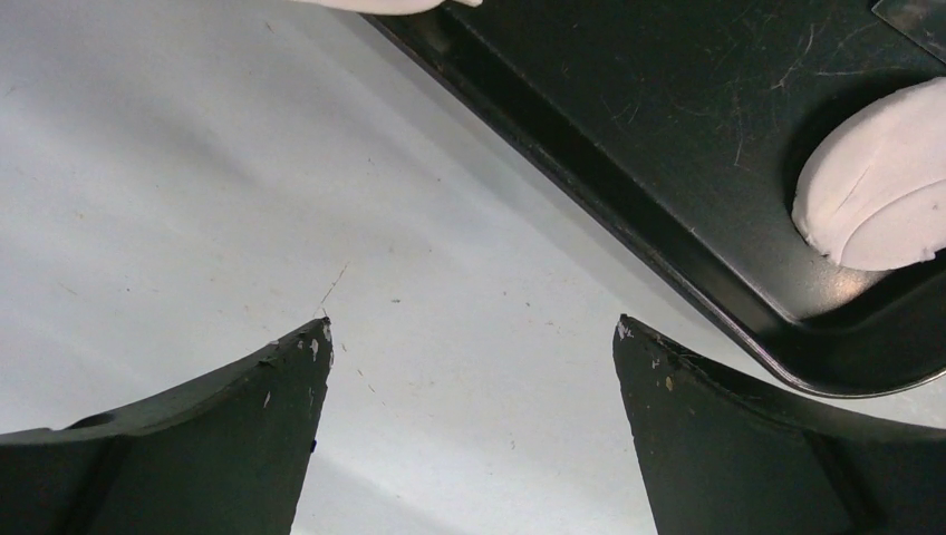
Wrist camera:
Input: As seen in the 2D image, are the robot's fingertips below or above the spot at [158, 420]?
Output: above
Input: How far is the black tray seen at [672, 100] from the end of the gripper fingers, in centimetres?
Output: 10.0 cm
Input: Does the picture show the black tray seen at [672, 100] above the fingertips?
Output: yes
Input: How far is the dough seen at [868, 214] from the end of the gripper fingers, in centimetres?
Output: 14.6 cm
